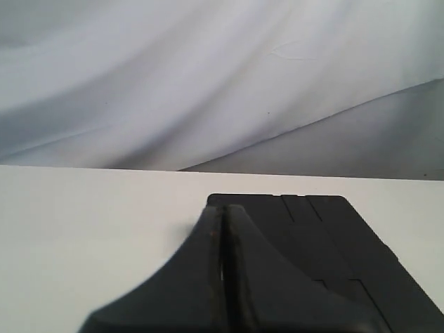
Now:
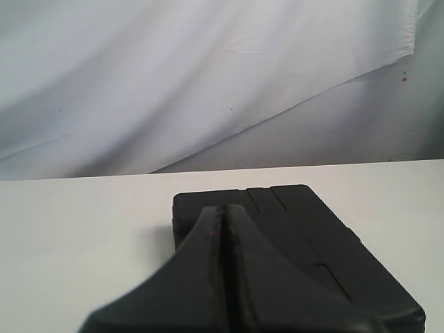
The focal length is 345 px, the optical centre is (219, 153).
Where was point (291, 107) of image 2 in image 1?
[330, 116]
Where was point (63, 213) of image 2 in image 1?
[100, 201]
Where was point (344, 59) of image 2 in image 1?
[391, 70]
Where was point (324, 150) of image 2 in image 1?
[361, 162]
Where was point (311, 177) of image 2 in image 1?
[349, 189]
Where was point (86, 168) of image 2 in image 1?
[122, 160]
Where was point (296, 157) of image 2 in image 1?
[330, 166]
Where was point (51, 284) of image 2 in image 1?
[85, 269]
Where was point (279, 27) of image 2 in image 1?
[326, 33]
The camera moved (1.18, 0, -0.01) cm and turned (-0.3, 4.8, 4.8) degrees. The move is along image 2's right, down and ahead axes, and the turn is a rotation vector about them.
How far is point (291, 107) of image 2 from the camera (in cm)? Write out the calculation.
Same point in image 1: (330, 116)
Lens distortion: small
With the camera's turn undone = (330, 116) rotated by (0.3, -4.8, -4.8) degrees = (296, 107)
Parallax in x = 296 - 291 = 5 px, too small to triangulate
Depth by eye ~ 94.6 cm
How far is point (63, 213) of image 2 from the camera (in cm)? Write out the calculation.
Same point in image 1: (100, 201)
Lens distortion: small
With the camera's turn undone = (100, 201) rotated by (0.3, -4.8, -4.8) degrees = (71, 212)
Parallax in x = 71 - 63 = 8 px, too small to triangulate
Depth by eye ~ 56.6 cm
